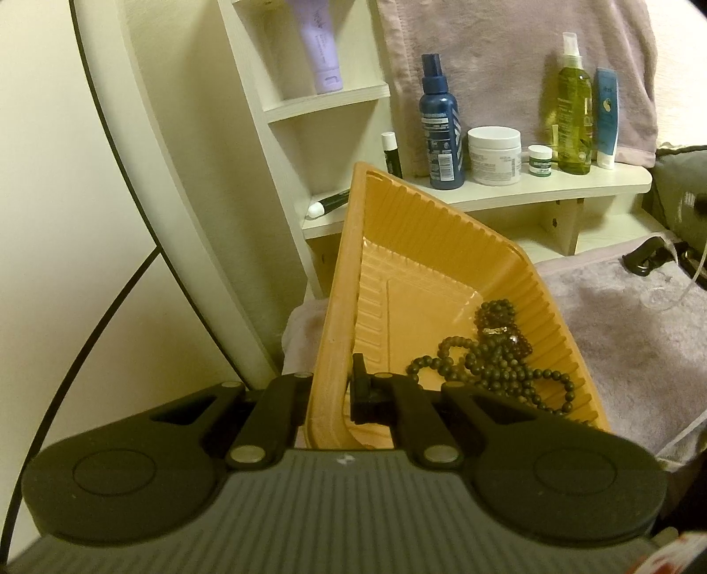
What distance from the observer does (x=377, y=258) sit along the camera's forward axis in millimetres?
297

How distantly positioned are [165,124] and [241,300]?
0.301 m

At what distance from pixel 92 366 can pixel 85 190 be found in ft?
0.634

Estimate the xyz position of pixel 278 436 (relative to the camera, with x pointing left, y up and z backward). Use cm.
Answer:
(1.5, -3.5, -6.7)

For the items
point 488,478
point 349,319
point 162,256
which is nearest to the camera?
point 488,478

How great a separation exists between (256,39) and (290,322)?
32.3 centimetres

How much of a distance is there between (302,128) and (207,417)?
0.366m

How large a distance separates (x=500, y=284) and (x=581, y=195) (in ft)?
0.494

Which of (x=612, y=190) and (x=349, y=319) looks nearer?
(x=349, y=319)

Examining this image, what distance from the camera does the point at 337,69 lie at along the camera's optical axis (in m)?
0.279

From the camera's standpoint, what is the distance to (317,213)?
0.348m

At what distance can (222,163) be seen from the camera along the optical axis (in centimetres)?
38.7

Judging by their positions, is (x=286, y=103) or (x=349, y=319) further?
(x=286, y=103)

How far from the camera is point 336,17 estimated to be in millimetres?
280

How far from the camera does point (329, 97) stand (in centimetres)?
26.1

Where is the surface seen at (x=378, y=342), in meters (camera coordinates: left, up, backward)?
(-0.023, -0.043, -0.222)

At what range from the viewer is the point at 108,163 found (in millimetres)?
310

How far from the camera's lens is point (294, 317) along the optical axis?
383mm

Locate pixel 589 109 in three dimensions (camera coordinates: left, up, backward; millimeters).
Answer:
(-292, 204, -272)

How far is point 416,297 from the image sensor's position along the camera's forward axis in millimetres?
280

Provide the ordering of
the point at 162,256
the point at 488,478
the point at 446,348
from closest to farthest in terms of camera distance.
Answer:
the point at 488,478 < the point at 446,348 < the point at 162,256

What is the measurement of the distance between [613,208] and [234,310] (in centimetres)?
64.6

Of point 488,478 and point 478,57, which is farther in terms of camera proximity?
point 478,57
